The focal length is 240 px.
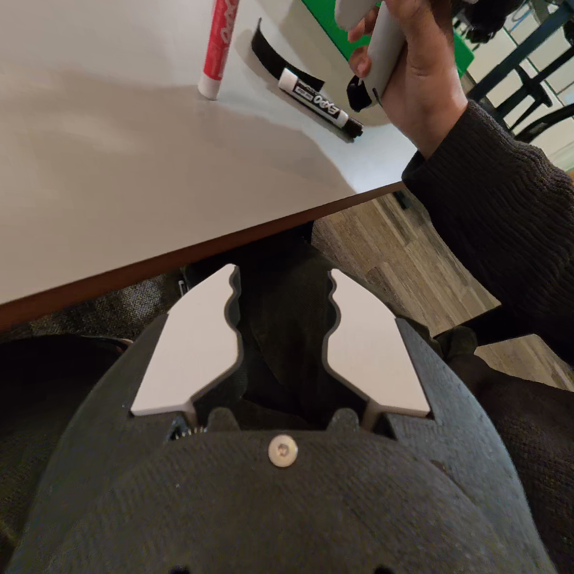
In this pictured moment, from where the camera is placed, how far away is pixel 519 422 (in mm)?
179

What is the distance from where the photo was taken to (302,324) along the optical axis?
27.6 centimetres

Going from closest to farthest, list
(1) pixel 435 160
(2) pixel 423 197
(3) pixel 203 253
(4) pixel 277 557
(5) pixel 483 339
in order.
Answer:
(4) pixel 277 557 < (3) pixel 203 253 < (1) pixel 435 160 < (2) pixel 423 197 < (5) pixel 483 339

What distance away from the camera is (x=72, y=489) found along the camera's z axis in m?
0.048

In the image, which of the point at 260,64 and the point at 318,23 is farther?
the point at 318,23

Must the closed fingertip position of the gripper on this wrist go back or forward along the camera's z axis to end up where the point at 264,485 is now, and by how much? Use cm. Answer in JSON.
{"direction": "back", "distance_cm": 9.9}

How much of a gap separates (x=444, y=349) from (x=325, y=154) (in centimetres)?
29.2

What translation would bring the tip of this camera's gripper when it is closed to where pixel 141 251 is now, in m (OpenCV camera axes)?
(-0.087, -0.013, 0.003)

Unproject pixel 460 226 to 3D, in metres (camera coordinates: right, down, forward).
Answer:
(0.170, -0.059, 0.236)

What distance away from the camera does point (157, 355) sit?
7.6 centimetres

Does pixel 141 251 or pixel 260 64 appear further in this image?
pixel 260 64

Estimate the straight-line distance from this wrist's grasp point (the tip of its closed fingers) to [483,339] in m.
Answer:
0.373

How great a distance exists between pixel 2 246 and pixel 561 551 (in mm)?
347

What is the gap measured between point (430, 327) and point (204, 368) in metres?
1.646

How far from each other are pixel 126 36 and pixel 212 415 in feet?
1.006

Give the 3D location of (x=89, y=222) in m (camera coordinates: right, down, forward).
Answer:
(-0.114, -0.037, 0.140)

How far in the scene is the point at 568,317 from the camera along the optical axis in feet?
0.667

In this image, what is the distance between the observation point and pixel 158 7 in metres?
0.237

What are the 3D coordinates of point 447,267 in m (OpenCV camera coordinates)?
(1.207, -0.148, 1.816)

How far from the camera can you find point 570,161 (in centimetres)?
438.0

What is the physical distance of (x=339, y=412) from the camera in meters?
0.061

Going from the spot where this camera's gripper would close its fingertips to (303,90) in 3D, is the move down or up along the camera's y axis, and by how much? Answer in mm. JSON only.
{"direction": "up", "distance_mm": 223}

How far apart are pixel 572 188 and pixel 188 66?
1.150 ft

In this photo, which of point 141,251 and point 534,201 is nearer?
point 141,251

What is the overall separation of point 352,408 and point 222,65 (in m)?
0.270

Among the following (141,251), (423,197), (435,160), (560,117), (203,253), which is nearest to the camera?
(141,251)

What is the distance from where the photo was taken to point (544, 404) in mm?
185
